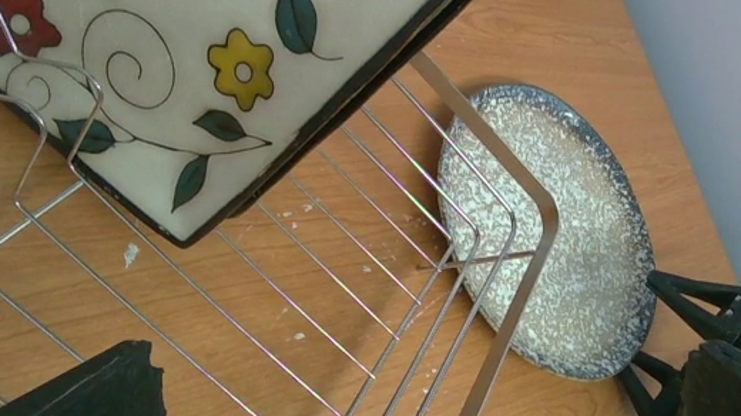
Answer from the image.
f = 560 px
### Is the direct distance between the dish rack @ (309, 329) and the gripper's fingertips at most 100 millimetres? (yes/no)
no

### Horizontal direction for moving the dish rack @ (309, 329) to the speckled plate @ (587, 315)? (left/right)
right

